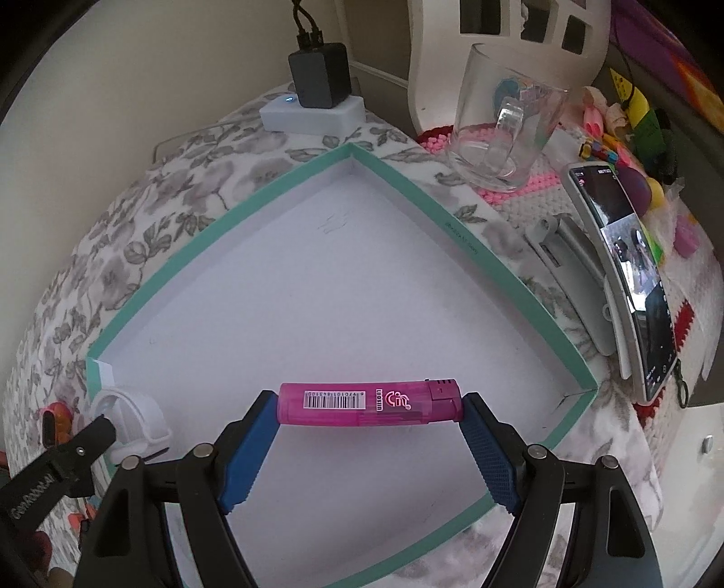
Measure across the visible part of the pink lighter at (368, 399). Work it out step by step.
Real size ≈ 1.8 cm
Endpoints: (368, 383), (370, 426)
Size in pixels = √((370 - 368)² + (426 - 383)²) = 43 px
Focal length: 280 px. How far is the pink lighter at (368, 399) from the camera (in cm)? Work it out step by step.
Distance from the camera = focal length · real size / size in pixels = 280 · 1.8 / 43 = 11.7 cm
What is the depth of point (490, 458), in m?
0.078
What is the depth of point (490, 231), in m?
0.174
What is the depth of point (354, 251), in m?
0.175
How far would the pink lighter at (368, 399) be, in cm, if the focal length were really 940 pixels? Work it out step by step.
Distance from the camera = focal length · real size / size in pixels = 940 · 1.8 / 43 = 39.3 cm
